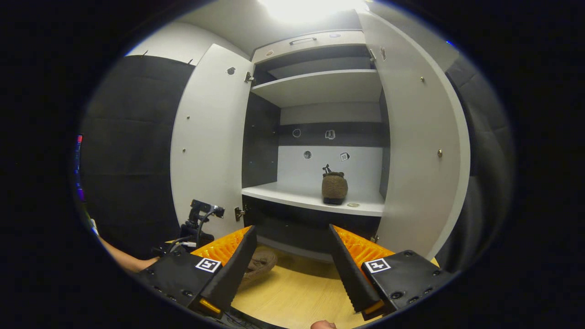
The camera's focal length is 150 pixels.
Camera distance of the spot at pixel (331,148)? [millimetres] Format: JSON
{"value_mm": 626}
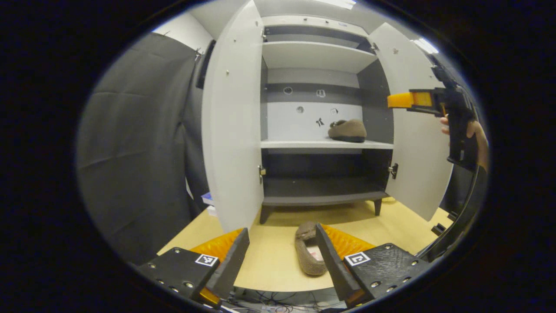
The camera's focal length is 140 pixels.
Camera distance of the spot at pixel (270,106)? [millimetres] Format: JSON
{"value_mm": 645}
